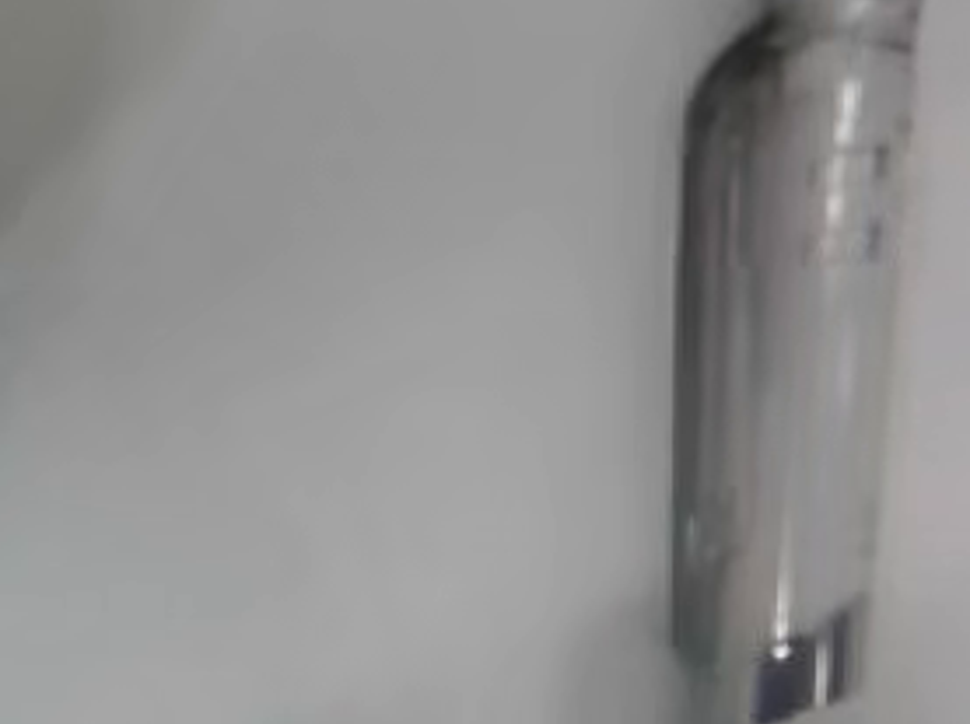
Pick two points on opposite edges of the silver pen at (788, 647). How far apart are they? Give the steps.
Physical span ≈ 1.4 cm
Edge pixels: (679, 639), (867, 654)
Apparent span = √((867 − 679)² + (654 − 639)²) = 189 px
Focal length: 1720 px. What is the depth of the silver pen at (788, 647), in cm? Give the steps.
Distance = focal length × physical span ÷ apparent span = 1720 × 1.4 ÷ 189 = 12.7 cm
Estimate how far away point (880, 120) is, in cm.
12.1
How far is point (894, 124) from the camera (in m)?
0.121
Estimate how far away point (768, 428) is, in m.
0.122
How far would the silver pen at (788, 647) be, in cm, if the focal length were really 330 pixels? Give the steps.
Distance = focal length × physical span ÷ apparent span = 330 × 1.4 ÷ 189 = 2.4 cm
